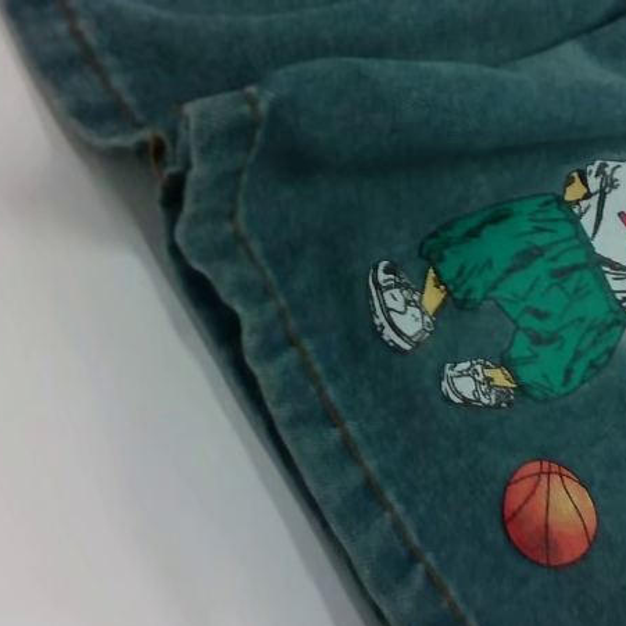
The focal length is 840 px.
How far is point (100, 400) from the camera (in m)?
0.179
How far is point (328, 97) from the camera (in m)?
0.207
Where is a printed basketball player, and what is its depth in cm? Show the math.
Pixel: (598, 257)
Endpoints: (530, 197), (600, 367)
Span in the image = sqrt((600 - 530)**2 + (367 - 197)**2) = 184 px
Actual span ~ 5.5 cm
Distance from the camera = focal length * actual span / span in the image = 840 * 5.5 / 184 = 25.1 cm
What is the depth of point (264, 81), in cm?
19.9
